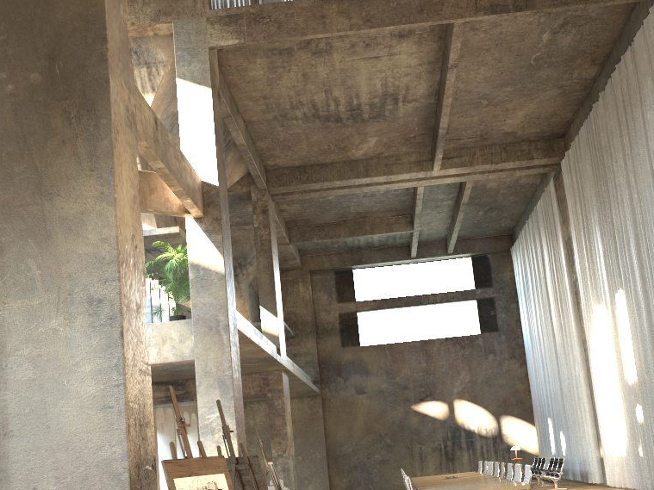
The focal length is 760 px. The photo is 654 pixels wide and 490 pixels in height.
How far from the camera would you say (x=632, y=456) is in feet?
53.1

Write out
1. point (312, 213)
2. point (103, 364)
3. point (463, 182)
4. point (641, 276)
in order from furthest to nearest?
point (312, 213) > point (463, 182) > point (641, 276) > point (103, 364)

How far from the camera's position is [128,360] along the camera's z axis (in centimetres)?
570

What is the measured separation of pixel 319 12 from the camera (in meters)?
14.0

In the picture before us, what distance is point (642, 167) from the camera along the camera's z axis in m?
14.6

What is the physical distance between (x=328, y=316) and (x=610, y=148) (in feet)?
50.1

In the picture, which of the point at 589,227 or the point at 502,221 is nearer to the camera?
the point at 589,227

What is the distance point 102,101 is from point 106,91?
83 mm

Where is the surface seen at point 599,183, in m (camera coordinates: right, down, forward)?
(6.19, -1.39, 17.24)

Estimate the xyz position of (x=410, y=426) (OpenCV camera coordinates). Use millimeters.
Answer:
(3172, 6893, 28136)

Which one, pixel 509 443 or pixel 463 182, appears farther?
pixel 509 443

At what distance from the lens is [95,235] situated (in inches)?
232

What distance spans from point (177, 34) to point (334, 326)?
17020mm

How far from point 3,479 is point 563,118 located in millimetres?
17084

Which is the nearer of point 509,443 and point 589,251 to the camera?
point 589,251

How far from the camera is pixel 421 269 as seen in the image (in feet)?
193

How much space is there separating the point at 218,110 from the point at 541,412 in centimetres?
1696

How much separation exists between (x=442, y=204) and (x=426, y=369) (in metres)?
6.97

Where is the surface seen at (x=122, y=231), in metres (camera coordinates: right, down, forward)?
(-1.57, -0.10, 5.99)

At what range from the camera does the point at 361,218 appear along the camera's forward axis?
1023 inches

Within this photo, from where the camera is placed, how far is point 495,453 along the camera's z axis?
1086 inches

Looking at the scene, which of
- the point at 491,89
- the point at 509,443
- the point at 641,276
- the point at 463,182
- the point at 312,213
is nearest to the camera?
the point at 641,276

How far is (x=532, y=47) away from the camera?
16045 mm
